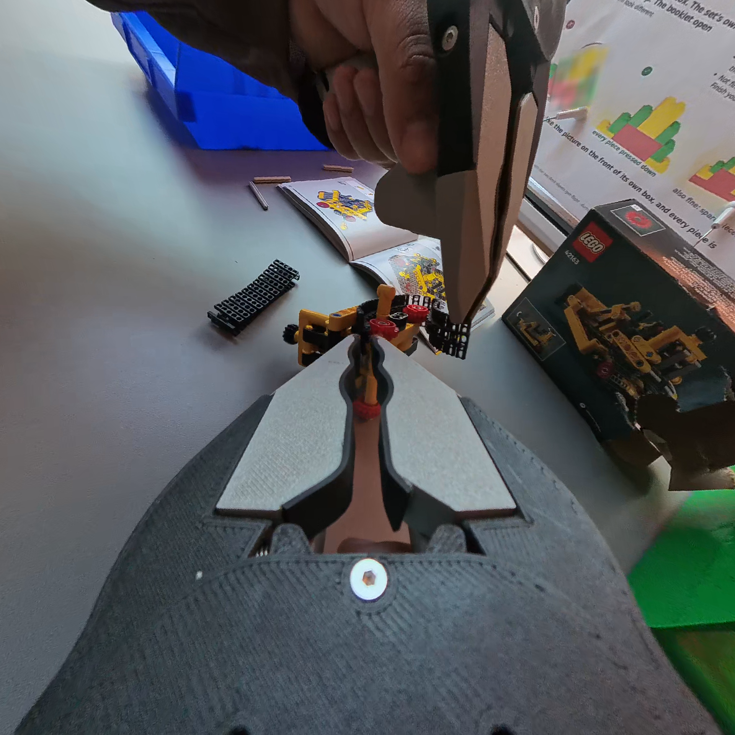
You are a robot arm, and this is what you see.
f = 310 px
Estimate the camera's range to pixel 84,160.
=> It's roughly 10in from the lens.
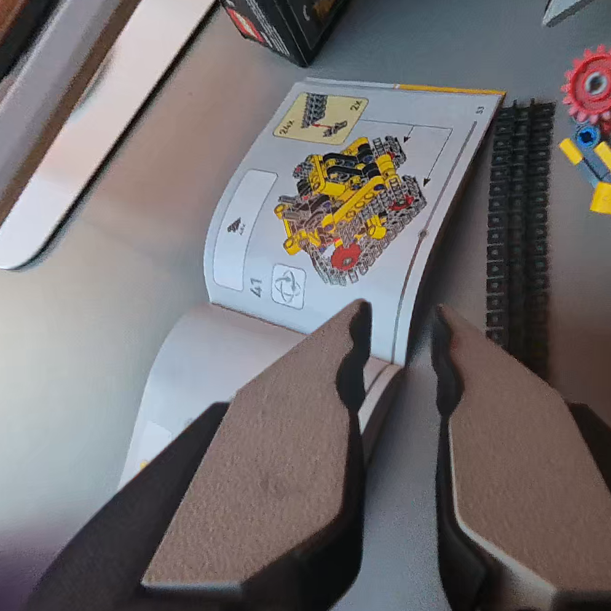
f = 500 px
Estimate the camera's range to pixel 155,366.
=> It's roughly 9in from the lens.
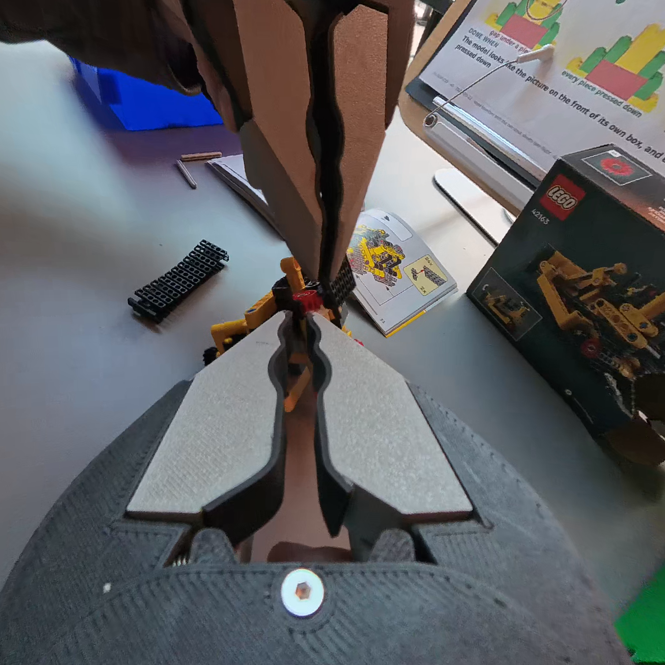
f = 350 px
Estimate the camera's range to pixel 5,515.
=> It's roughly 5in from the lens.
